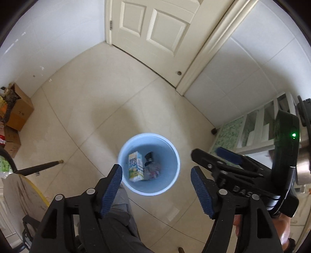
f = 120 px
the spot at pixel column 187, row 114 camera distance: 75.5 cm
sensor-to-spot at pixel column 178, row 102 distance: 76.0 cm
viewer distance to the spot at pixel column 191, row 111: 77.0 cm
